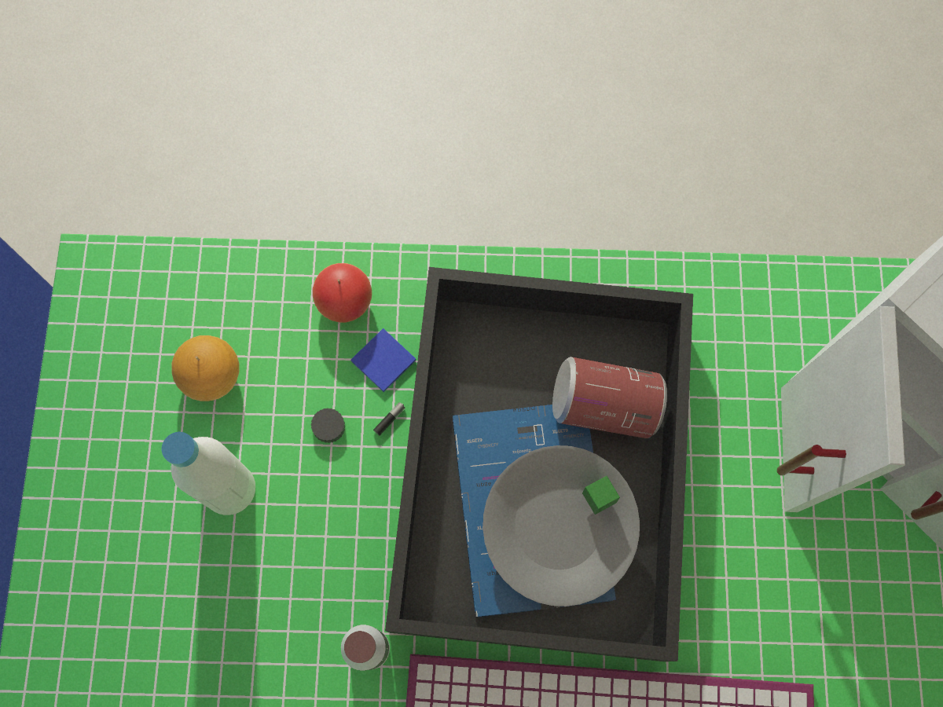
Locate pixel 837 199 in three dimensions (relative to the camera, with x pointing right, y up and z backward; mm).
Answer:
(730, 307, -2084)

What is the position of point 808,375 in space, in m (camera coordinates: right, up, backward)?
(0.364, -0.023, -1.128)

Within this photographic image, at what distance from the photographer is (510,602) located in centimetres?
112.5

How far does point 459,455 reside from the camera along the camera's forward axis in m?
1.170

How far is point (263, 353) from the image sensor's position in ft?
4.017

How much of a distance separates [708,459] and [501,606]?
29.3cm

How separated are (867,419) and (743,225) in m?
1.164

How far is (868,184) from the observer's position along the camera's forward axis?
2.095m

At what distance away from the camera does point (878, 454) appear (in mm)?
926

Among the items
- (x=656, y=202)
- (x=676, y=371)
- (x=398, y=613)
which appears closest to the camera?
(x=398, y=613)

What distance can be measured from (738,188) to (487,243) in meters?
0.517

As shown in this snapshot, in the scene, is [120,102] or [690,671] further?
[120,102]

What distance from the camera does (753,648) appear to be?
1.140m

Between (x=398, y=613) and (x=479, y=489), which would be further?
(x=479, y=489)

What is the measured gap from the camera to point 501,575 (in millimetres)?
1106

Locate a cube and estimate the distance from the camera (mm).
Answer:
(600,495), 1107 mm

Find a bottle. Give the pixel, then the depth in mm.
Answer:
[209, 473], 1015 mm

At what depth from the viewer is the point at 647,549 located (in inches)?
45.89

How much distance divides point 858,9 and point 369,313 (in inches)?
59.64
